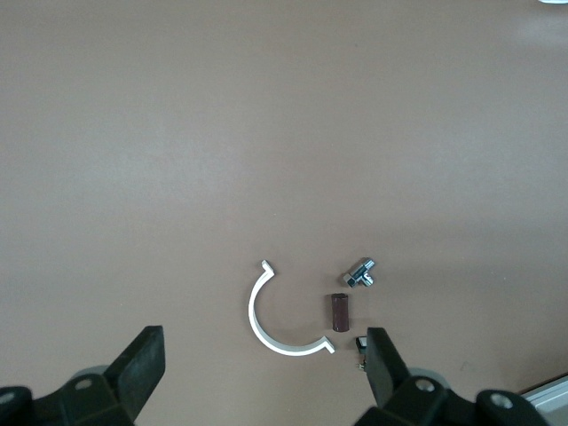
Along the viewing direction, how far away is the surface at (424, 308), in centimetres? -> 61.5 cm
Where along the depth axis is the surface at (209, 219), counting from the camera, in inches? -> 23.6 in
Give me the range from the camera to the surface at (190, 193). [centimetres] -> 59.7 cm
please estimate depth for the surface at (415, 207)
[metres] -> 0.603 m
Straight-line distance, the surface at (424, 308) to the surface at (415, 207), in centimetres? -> 18.3 cm
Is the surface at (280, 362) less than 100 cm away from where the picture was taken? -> yep
